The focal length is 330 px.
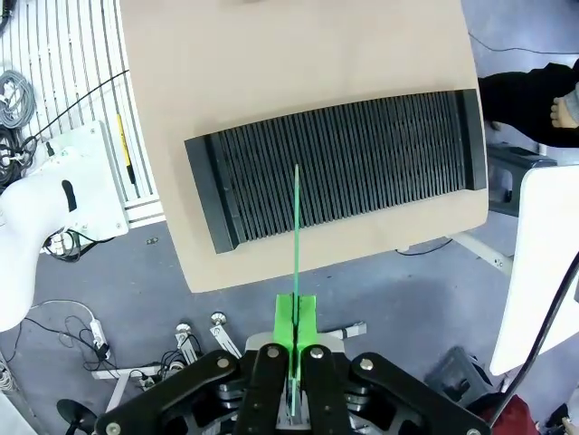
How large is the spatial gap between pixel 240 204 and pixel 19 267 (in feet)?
1.128

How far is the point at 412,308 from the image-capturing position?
1.706 m

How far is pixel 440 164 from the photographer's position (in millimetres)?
514

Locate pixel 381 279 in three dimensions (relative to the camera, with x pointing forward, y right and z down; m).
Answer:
(1.625, 0.473, 0.279)

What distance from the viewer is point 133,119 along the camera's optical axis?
22.61 inches

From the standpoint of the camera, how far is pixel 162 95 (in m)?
0.452

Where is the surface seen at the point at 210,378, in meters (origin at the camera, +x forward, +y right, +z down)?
(0.090, -0.025, 0.047)

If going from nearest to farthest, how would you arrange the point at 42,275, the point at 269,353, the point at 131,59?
the point at 269,353 → the point at 131,59 → the point at 42,275

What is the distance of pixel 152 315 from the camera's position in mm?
1540

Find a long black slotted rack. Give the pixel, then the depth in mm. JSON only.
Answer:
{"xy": [335, 173], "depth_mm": 502}

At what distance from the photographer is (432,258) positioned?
1633 mm

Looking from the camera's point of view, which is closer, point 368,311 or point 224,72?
point 224,72

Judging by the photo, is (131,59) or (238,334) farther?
(238,334)

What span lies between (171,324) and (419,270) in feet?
4.427

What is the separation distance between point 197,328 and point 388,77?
1.501m

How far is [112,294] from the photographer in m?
1.482

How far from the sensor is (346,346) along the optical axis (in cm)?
171.3

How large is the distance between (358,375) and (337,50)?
1.629 ft
